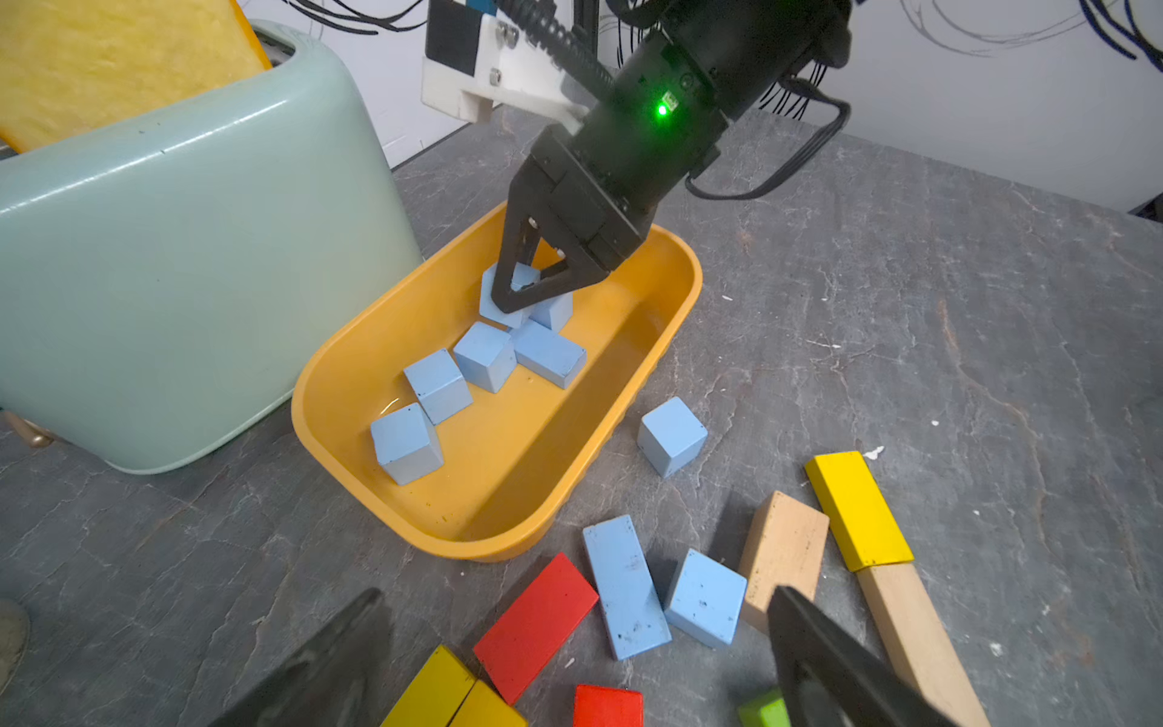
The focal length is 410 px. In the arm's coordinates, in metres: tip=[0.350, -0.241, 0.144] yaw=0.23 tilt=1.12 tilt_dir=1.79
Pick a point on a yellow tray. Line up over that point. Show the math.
Yellow tray: pixel (498, 549)
Where the gripper would land: (578, 648)
Gap right in the picture ≈ -0.034 m
Gap up in the picture ≈ 0.029 m
Picture right, in the arm's axes = (cos(yaw), sin(yaw)) = (cos(0.23), sin(0.23)) = (0.974, 0.228)
Picture up, in the arm's axes = (-sin(yaw), cos(yaw)) = (-0.228, 0.974)
Move = gap right × picture right + gap up × picture up = -0.034 × (0.974, 0.228) + 0.029 × (-0.228, 0.974) = (-0.040, 0.020) m
Goal = tip + move = (0.350, -0.241) + (-0.040, 0.020) = (0.310, -0.221) m
Length of the move = √((-0.040)² + 0.020²) = 0.045 m
Lined up already (within 0.02 m)? 0.045 ≥ 0.02, so no
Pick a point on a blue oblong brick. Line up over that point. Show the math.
Blue oblong brick: pixel (626, 584)
Where the gripper would land: (578, 648)
Gap right in the picture ≈ 0.025 m
Gap up in the picture ≈ 0.025 m
Picture right, in the arm's axes = (cos(yaw), sin(yaw)) = (cos(0.23), sin(0.23)) = (0.974, 0.228)
Picture up, in the arm's axes = (-sin(yaw), cos(yaw)) = (-0.228, 0.974)
Move = gap right × picture right + gap up × picture up = 0.025 × (0.974, 0.228) + 0.025 × (-0.228, 0.974) = (0.019, 0.030) m
Goal = tip + move = (0.350, -0.241) + (0.019, 0.030) = (0.369, -0.211) m
Length of the move = √(0.019² + 0.030²) = 0.036 m
Lined up already (within 0.02 m)? 0.036 ≥ 0.02, so no
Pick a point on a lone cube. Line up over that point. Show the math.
Lone cube: pixel (672, 434)
Where the gripper would land: (578, 648)
Gap right in the picture ≈ 0.057 m
Gap up in the picture ≈ 0.099 m
Picture right, in the arm's axes = (cos(yaw), sin(yaw)) = (cos(0.23), sin(0.23)) = (0.974, 0.228)
Picture up, in the arm's axes = (-sin(yaw), cos(yaw)) = (-0.228, 0.974)
Move = gap right × picture right + gap up × picture up = 0.057 × (0.974, 0.228) + 0.099 × (-0.228, 0.974) = (0.033, 0.109) m
Goal = tip + move = (0.350, -0.241) + (0.033, 0.109) = (0.383, -0.132) m
Length of the move = √(0.033² + 0.109²) = 0.114 m
Lined up already (within 0.02 m)? 0.114 ≥ 0.02, so no
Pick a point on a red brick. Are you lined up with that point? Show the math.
Red brick: pixel (533, 623)
Where the gripper would land: (578, 648)
Gap right in the picture ≈ -0.022 m
Gap up in the picture ≈ 0.009 m
Picture right, in the arm's axes = (cos(yaw), sin(yaw)) = (cos(0.23), sin(0.23)) = (0.974, 0.228)
Picture up, in the arm's axes = (-sin(yaw), cos(yaw)) = (-0.228, 0.974)
Move = gap right × picture right + gap up × picture up = -0.022 × (0.974, 0.228) + 0.009 × (-0.228, 0.974) = (-0.023, 0.004) m
Goal = tip + move = (0.350, -0.241) + (-0.023, 0.004) = (0.327, -0.237) m
Length of the move = √((-0.023)² + 0.004²) = 0.023 m
Lined up (within 0.02 m)? 0.023 ≥ 0.02, so no
